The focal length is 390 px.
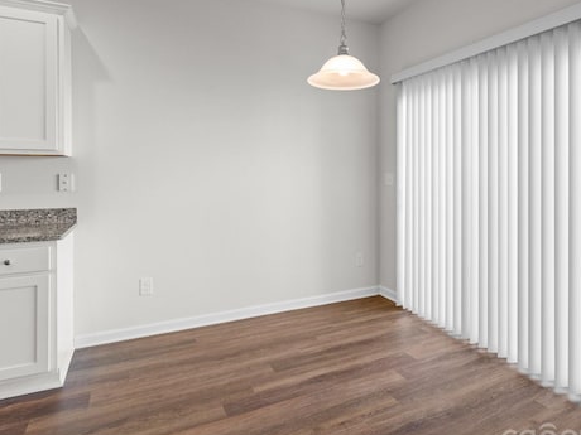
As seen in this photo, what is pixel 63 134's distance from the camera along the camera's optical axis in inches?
106

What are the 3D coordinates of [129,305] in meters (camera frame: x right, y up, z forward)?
(-1.25, -0.69, 3.18)

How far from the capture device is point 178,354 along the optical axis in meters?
2.87

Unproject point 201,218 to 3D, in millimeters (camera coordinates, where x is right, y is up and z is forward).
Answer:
(-738, -6, 3345)

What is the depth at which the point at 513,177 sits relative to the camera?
2.47 metres

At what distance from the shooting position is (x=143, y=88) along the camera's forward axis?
122 inches

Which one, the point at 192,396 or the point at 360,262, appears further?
the point at 360,262

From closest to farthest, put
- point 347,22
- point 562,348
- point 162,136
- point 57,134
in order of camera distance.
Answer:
point 562,348
point 57,134
point 162,136
point 347,22

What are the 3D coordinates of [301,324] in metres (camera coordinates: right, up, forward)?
(0.10, -0.90, 3.33)

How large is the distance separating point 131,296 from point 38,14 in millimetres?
2039

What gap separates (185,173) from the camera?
128 inches

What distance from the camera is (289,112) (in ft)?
11.7

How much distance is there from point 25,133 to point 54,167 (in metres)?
0.35

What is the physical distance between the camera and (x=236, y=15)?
333 centimetres

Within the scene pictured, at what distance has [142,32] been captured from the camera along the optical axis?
306cm

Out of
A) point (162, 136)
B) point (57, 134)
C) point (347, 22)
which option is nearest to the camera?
point (57, 134)

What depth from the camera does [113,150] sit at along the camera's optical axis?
10.0 feet

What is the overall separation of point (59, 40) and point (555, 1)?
309 cm

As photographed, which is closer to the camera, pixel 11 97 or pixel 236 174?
pixel 11 97

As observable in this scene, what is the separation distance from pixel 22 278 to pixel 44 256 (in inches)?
6.2

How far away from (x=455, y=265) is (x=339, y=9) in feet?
8.28

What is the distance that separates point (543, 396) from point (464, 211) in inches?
50.4

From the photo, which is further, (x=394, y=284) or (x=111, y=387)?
(x=394, y=284)
